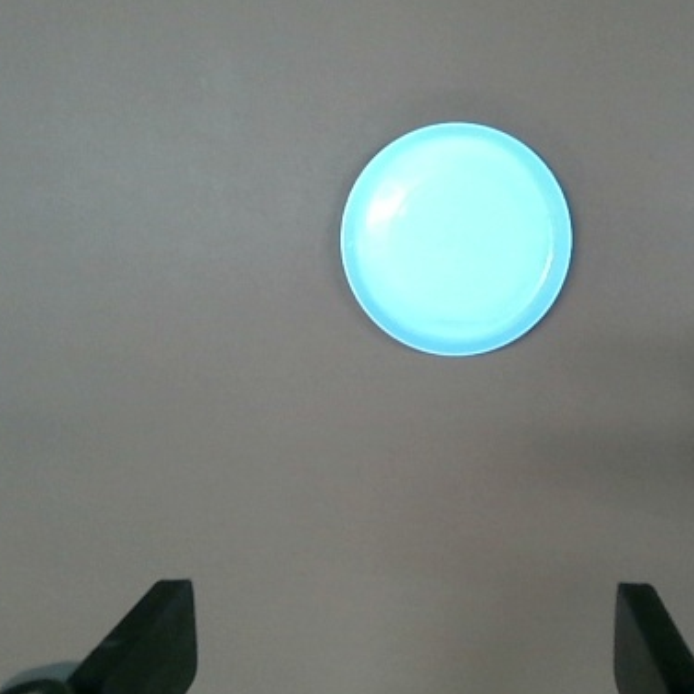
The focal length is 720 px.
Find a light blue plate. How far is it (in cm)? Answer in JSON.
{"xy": [457, 216], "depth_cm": 58.4}
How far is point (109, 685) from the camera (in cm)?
11.4
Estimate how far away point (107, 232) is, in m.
0.60
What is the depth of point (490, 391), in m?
0.61
